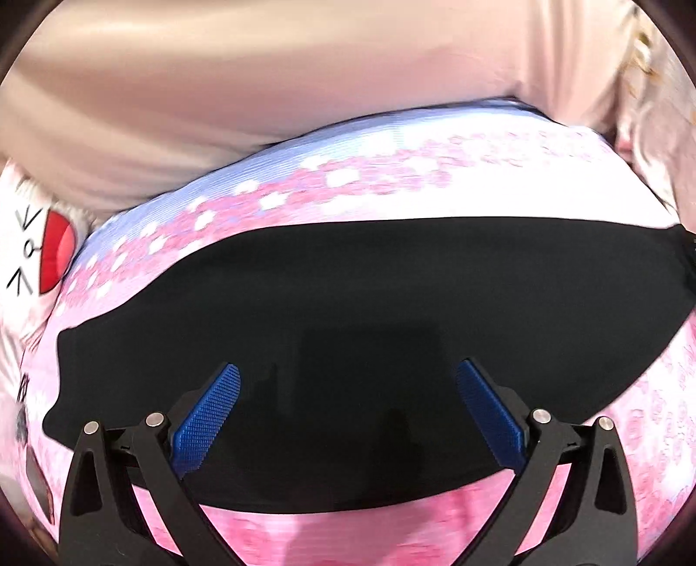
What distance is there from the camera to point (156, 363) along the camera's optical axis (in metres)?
0.184

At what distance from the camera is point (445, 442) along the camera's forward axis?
128mm

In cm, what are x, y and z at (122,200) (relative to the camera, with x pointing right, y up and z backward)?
(-45.6, 16.7, -38.4)

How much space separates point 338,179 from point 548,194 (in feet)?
0.860

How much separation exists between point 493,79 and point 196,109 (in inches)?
17.90

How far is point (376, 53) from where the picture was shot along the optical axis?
239 millimetres

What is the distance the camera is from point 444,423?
13.4 centimetres

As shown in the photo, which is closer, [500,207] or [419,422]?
[419,422]

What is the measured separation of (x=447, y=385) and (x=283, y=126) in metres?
0.392

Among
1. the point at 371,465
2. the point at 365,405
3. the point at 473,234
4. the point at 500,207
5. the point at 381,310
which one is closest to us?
the point at 371,465

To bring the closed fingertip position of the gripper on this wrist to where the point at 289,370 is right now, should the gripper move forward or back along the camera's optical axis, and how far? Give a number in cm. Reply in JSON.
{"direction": "forward", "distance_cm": 3.8}

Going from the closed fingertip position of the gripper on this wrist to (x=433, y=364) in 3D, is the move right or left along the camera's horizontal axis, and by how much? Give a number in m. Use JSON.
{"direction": "right", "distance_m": 0.055}

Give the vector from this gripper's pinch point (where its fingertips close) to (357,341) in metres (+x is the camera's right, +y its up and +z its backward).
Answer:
(0.008, -0.003, -0.043)

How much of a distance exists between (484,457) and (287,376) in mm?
136

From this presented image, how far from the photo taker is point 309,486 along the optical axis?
0.124m

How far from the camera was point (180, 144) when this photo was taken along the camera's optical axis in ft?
1.060

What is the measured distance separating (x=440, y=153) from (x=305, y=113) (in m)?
0.198

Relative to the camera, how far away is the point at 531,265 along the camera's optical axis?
7.14 inches

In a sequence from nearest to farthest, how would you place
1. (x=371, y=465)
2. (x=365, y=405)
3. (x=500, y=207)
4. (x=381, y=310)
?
(x=371, y=465)
(x=365, y=405)
(x=381, y=310)
(x=500, y=207)

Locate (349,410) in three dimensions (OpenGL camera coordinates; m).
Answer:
(0.001, -0.076, -0.149)

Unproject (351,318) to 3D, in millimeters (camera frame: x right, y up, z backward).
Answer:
(3, -24, -183)

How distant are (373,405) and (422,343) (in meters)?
0.050

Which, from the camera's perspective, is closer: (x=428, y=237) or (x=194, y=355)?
(x=194, y=355)

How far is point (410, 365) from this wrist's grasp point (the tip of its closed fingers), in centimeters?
5.1

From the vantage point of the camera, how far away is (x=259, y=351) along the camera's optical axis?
0.585 feet

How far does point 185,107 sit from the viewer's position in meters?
0.255

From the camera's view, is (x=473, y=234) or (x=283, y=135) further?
(x=283, y=135)
